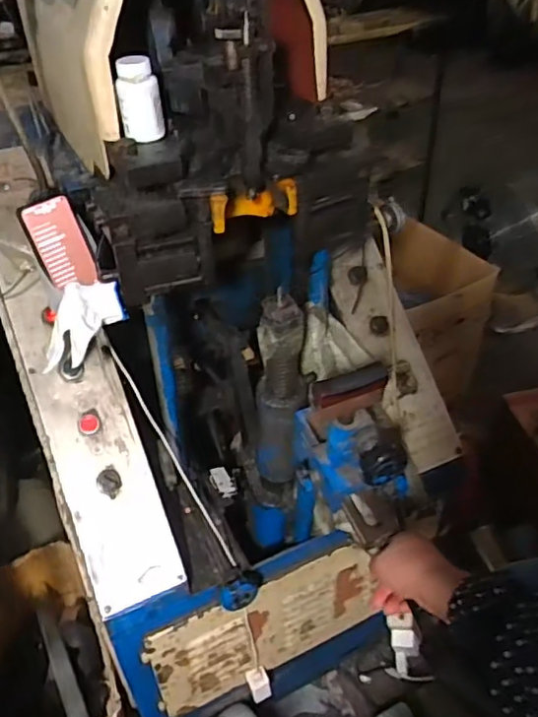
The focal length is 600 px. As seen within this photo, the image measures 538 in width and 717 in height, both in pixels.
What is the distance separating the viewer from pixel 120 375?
0.93m

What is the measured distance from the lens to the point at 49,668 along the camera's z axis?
1.12 metres

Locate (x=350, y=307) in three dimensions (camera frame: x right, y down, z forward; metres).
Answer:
(0.144, -0.091, 1.056)

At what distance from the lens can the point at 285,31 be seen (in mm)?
771

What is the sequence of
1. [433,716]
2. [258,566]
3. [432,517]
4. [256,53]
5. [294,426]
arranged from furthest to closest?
[433,716] > [432,517] > [258,566] > [294,426] > [256,53]

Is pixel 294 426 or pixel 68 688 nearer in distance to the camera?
pixel 294 426

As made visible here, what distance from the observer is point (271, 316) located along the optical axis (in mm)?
768

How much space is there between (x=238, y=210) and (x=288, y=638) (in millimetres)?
795

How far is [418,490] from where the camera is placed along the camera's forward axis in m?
1.04

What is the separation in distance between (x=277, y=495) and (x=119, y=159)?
23.59 inches

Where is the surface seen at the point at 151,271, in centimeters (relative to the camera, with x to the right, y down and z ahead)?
(-14.9, -11.1, 75.7)

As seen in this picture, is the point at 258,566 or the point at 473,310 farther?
the point at 473,310

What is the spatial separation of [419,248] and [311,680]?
1048 millimetres

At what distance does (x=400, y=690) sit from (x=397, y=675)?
0.102ft

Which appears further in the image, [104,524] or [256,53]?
[104,524]

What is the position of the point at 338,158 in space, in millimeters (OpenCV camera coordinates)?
(96, -278, 816)

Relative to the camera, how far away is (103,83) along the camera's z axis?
679 mm

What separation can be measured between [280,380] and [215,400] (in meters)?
0.48

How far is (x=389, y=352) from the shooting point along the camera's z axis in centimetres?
103.4

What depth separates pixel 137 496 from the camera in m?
0.90

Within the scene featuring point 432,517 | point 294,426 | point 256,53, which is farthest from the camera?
point 432,517

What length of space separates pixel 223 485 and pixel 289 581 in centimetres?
19.7

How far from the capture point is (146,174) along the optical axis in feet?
2.24
